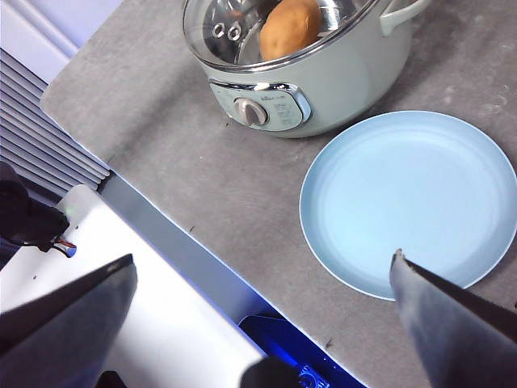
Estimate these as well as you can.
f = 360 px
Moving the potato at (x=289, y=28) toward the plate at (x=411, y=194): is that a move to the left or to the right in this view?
Right.
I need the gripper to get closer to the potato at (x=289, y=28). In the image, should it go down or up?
Up.
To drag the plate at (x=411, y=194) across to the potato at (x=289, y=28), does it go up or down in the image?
Up.
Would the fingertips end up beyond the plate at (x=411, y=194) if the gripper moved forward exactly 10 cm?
No.
